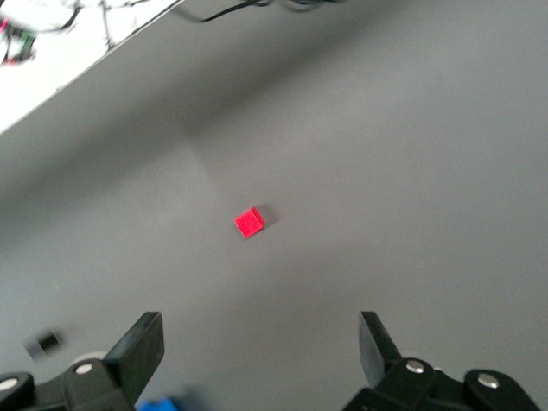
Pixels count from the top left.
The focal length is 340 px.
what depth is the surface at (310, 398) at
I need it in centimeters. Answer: Approx. 63.1 cm.
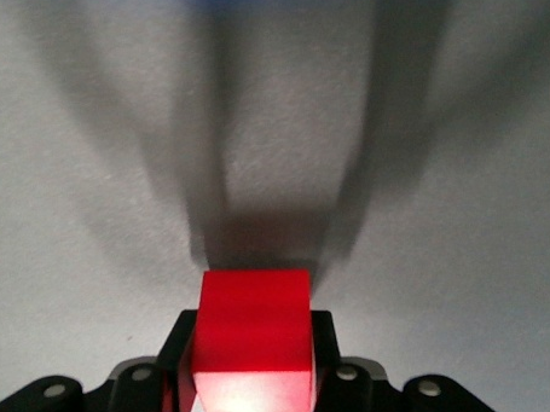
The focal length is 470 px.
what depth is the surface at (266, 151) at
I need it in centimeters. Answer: Approx. 12.4 cm.
